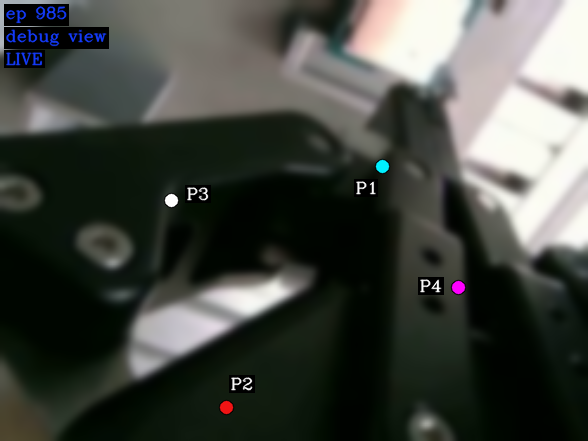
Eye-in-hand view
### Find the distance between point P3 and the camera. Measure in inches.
3.5 in

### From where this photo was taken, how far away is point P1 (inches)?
4.7 in

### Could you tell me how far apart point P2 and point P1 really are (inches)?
2.5 in

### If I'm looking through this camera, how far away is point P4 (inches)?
3.5 in

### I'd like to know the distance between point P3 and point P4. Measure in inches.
1.6 in

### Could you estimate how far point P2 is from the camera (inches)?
2.7 in

